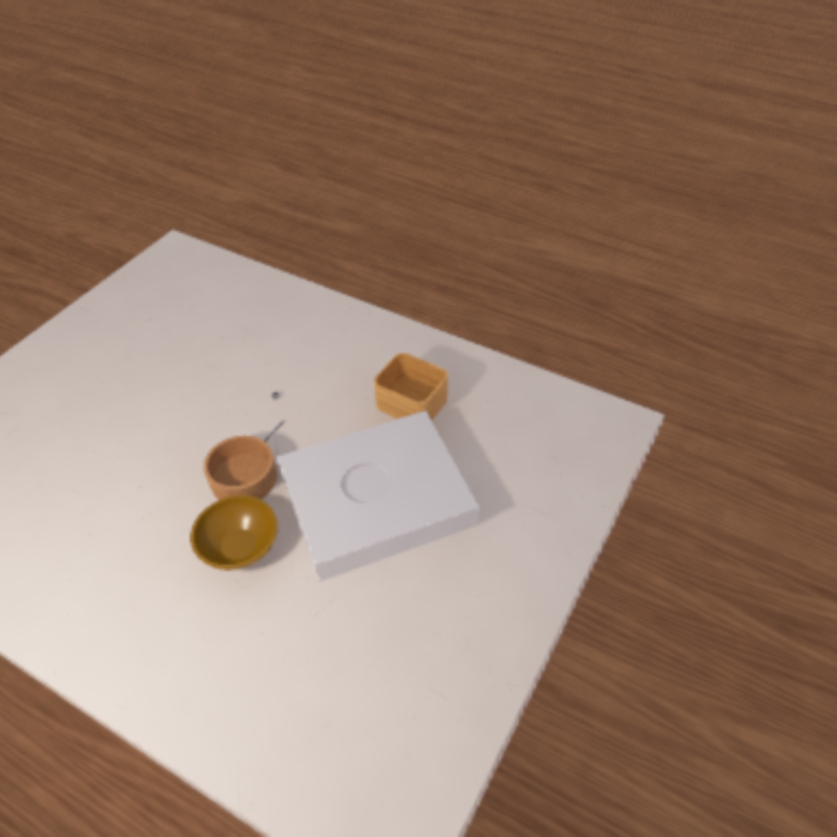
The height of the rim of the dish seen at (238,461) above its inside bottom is 27 mm.
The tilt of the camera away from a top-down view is 42°.
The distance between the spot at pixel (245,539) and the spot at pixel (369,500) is 138 mm.
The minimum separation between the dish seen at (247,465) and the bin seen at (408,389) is 144 mm.
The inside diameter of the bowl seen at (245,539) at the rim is 82 mm.
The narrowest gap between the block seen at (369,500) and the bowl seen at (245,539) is 21 mm.
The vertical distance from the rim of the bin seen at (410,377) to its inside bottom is 40 mm.
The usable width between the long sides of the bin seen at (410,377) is 61 mm.
